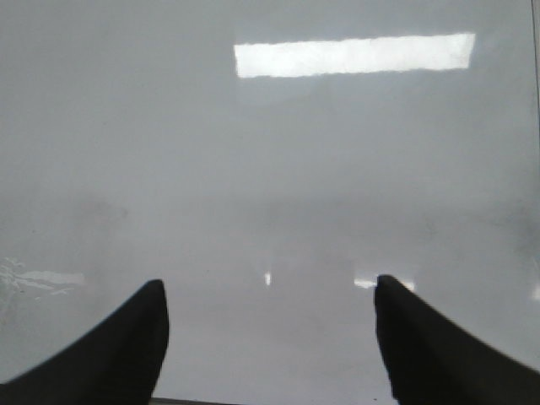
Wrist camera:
Query: Determine whether the spot at (484, 366) or the spot at (515, 155) is closer to the camera.
Result: spot at (484, 366)
Query: What is the direct line distance between the spot at (199, 164) and the spot at (434, 393) (millimeters)? No need to be exact. Digits only.
Result: 265
Query: the depth at the spot at (434, 225) (millimeters)? No need to be exact. Digits only.
Result: 301
Query: What distance separates the spot at (434, 393) from the camera (millimeters)? No need to be exact. Digits only.
Result: 80
